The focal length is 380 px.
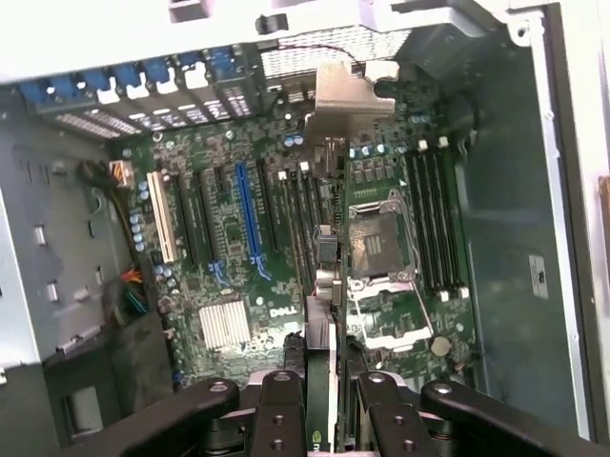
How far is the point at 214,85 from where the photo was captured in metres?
0.260

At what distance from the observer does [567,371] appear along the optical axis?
238 millimetres

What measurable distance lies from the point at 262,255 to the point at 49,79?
21.7 centimetres

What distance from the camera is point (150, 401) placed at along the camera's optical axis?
304 millimetres

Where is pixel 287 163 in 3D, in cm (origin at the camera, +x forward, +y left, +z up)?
(36.6, 1.6, 6.8)

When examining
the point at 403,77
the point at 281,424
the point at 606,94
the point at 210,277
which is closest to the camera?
the point at 281,424

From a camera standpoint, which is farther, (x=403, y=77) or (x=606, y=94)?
(x=403, y=77)

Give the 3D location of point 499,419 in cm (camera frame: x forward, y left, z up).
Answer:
(8.5, -4.5, -4.3)

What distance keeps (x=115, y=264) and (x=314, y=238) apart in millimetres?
185

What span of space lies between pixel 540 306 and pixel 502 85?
158 millimetres

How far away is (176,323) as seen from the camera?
37.4 centimetres

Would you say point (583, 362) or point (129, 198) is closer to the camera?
point (583, 362)

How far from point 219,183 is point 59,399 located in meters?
0.210

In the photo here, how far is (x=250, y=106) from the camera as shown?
327 millimetres

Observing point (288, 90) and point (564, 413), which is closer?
point (564, 413)

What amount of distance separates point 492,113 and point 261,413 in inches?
11.30

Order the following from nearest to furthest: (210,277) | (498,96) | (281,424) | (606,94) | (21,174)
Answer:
(281,424)
(606,94)
(21,174)
(498,96)
(210,277)

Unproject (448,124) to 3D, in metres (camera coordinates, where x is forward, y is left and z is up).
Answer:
(0.364, -0.140, 0.106)

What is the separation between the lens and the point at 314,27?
8.36 inches

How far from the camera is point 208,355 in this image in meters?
0.377

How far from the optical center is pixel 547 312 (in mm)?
254

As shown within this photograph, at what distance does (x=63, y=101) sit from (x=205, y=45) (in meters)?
0.115

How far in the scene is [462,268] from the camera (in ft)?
1.238
